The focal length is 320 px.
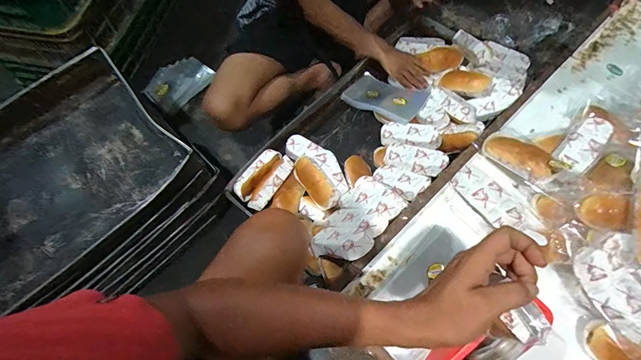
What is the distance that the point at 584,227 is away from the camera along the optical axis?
0.567m

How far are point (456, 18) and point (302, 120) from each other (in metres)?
0.964

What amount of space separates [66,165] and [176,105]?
500 mm

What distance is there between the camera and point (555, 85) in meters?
0.786

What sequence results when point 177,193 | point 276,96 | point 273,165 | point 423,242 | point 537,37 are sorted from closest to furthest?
point 423,242 → point 177,193 → point 273,165 → point 276,96 → point 537,37

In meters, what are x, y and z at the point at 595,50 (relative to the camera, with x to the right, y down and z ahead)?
(0.716, -0.339, 0.853)

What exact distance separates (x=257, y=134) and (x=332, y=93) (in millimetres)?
296

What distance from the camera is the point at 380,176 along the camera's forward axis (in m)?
0.767

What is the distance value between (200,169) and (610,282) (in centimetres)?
75.7

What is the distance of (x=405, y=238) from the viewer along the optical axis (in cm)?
61.4

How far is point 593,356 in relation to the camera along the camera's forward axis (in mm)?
525

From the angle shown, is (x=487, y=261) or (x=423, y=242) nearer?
(x=487, y=261)

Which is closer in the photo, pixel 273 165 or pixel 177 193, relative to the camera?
pixel 177 193

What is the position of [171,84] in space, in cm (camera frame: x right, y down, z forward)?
(-58.1, -37.1, 122.8)

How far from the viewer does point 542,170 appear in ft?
1.923

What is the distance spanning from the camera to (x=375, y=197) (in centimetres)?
65.6

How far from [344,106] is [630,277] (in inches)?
27.22

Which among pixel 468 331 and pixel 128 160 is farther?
pixel 128 160

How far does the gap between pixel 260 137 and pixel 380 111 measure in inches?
16.52

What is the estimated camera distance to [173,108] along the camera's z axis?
1184 millimetres

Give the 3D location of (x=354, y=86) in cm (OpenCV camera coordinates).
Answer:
(10.0, -27.9, 95.9)

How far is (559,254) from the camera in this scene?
58.1cm

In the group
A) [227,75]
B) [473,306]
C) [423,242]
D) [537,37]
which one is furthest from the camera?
[537,37]
